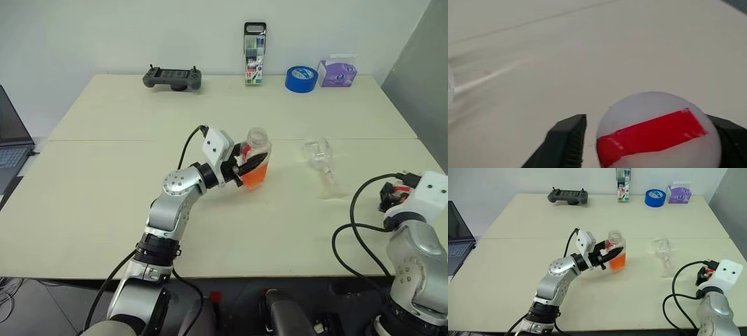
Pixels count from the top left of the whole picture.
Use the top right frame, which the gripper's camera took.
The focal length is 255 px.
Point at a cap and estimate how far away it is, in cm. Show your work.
Location: (659, 149)
Edges: (597, 151), (719, 160)
Apparent size = √((719 − 597)² + (160 − 151)²) = 122 px
Actual size ≈ 3.5 cm
Depth = focal length × actual size / apparent size = 255 × 3.5 / 122 = 7.3 cm
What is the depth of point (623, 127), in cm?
7.6
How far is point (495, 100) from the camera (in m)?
0.21
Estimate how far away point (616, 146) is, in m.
0.07
